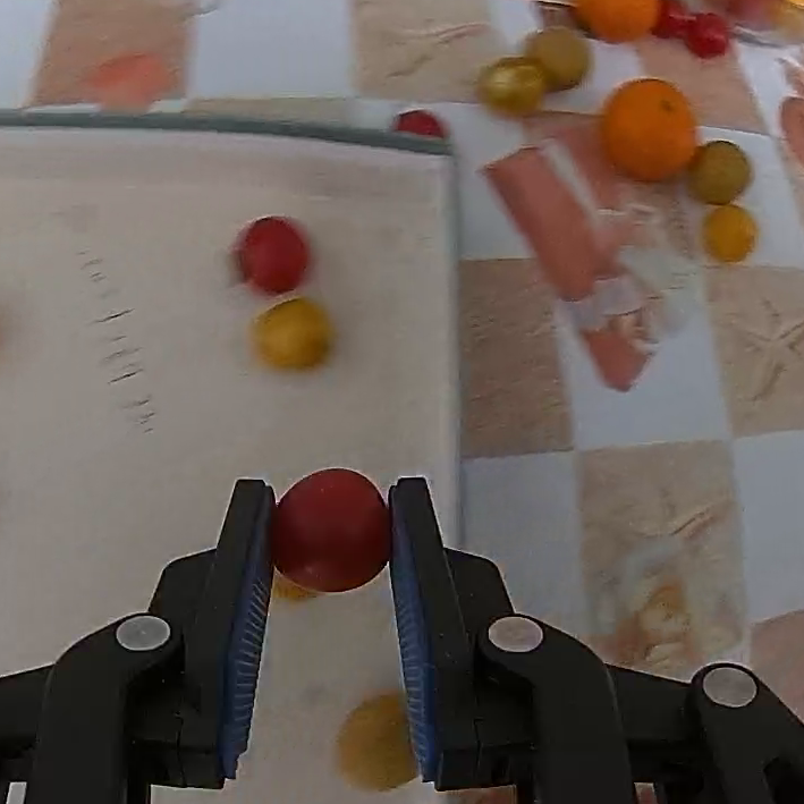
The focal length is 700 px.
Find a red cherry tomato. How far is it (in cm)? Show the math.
Location: (328, 535)
Endpoints: (330, 468), (330, 592)
Span in pixels = 592 - 468 = 124 px
Real span ~ 2.1 cm
Distance from the camera = focal length * real span / span in pixels = 700 * 2.1 / 124 = 11.9 cm
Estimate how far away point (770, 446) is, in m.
0.213
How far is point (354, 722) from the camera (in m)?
0.161
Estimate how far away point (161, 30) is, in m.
0.258
